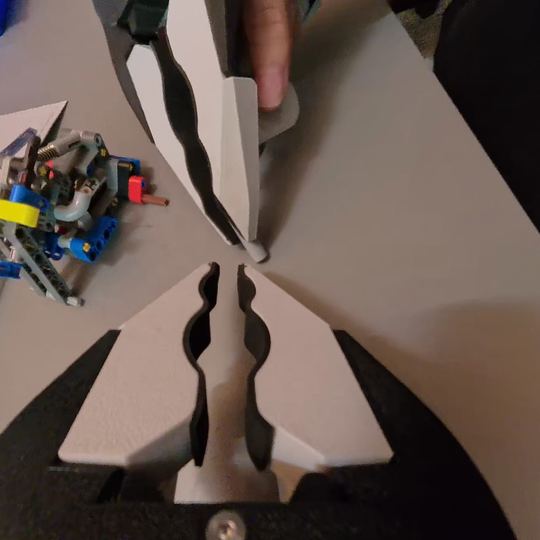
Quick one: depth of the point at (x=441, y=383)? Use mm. 138
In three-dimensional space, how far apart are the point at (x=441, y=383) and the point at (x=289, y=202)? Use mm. 111
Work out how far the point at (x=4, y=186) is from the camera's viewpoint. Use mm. 147
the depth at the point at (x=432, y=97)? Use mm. 199
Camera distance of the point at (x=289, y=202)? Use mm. 187
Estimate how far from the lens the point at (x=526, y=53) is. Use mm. 161
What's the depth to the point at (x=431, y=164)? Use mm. 181
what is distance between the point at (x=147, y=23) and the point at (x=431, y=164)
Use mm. 149
